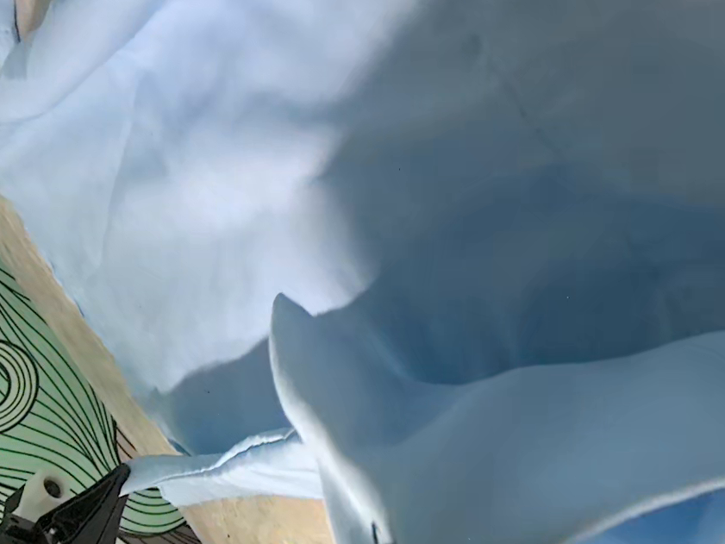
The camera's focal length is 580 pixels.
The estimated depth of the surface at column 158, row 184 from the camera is 37.9 cm.
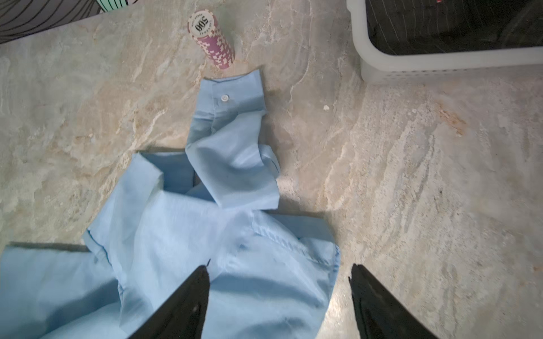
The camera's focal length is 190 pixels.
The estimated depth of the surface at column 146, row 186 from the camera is 27.3 cm.
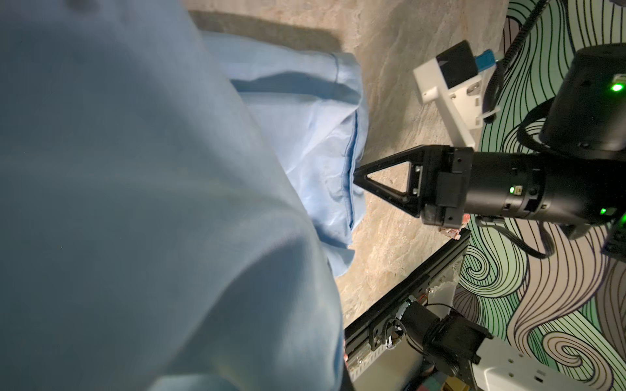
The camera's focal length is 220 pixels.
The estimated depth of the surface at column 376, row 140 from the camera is 27.6 cm.
